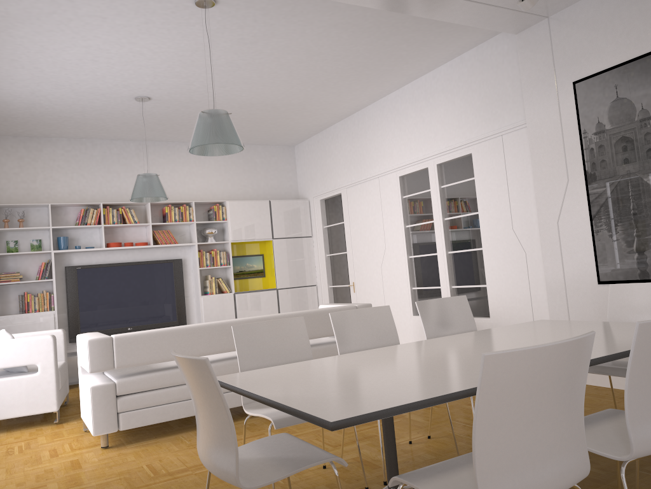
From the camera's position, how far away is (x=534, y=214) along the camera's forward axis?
18.4 feet

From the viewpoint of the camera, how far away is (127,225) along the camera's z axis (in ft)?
26.9

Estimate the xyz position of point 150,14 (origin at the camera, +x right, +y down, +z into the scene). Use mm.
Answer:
(-1483, -1852, 4789)

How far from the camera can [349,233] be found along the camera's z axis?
862 centimetres

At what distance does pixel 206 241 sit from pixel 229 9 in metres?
4.64

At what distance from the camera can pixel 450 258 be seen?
6751 millimetres

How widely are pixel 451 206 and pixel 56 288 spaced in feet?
18.1

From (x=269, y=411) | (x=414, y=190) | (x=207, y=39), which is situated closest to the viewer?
(x=269, y=411)

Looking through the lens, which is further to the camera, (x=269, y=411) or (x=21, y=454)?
(x=21, y=454)

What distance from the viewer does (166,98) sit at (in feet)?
22.8

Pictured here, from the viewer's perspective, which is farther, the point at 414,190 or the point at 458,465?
the point at 414,190

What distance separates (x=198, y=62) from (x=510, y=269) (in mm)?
3919

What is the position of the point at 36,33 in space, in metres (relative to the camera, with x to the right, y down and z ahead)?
(-2.53, -1.74, 4.94)

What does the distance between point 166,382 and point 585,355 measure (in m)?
3.58

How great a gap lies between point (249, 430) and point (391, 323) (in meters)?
1.58

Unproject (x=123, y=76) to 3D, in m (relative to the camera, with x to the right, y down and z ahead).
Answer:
(-2.19, -1.69, 6.12)

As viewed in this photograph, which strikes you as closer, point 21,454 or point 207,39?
point 21,454

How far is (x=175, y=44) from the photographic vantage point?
542 centimetres

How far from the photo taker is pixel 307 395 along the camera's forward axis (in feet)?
7.12

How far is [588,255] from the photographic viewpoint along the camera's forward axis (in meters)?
4.91

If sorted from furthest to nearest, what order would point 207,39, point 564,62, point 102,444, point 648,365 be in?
point 207,39
point 564,62
point 102,444
point 648,365

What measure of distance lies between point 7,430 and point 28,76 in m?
3.52

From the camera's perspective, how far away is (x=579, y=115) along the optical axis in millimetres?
4909
